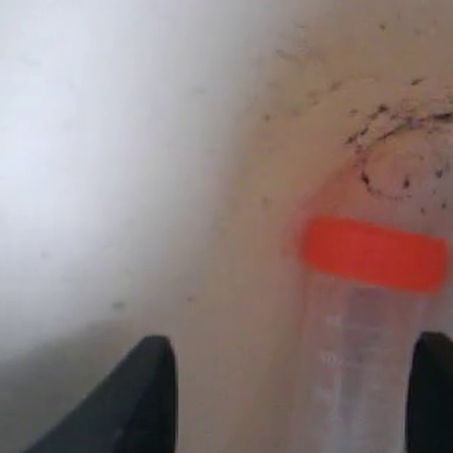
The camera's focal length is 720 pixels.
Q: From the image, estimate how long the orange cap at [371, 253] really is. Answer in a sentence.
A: It comes to about 36mm.
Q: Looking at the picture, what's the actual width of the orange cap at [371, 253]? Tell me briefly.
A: Looks like 14mm.
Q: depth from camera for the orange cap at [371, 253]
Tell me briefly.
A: Maybe 163mm.
